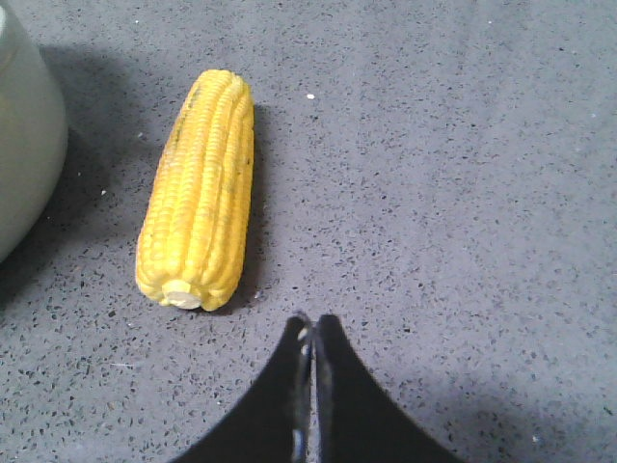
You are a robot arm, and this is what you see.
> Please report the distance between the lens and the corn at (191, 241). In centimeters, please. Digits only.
21.2
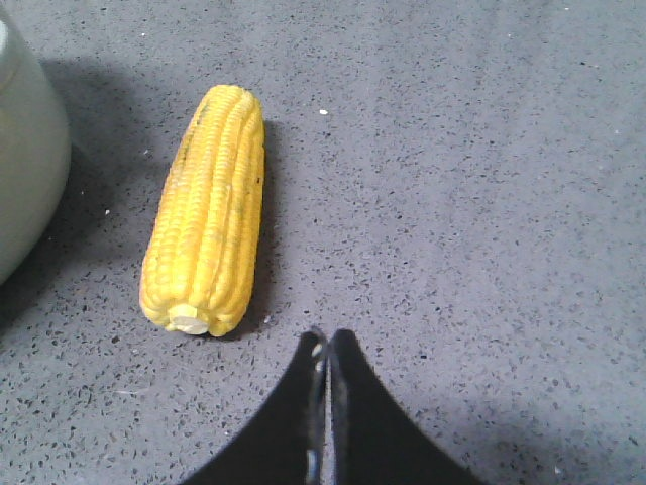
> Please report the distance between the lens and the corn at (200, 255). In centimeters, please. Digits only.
21.6
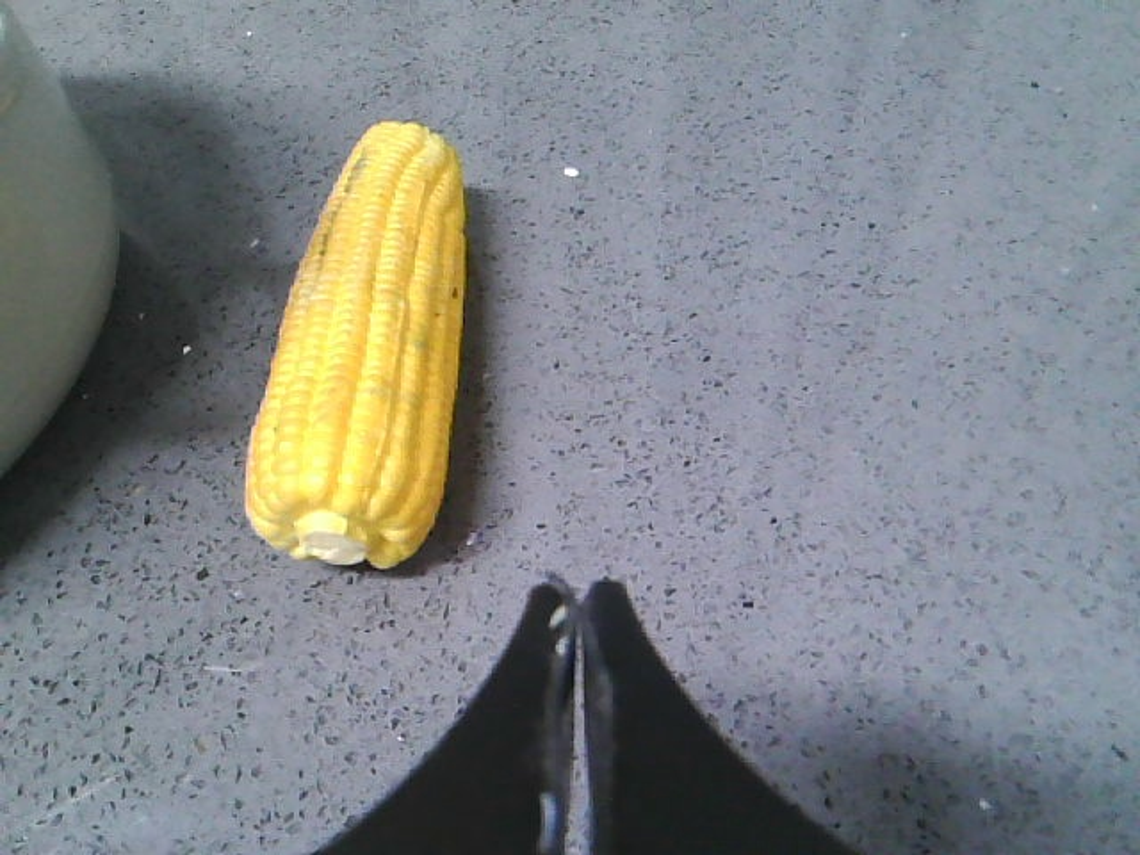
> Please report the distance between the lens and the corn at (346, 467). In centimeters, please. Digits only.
20.8
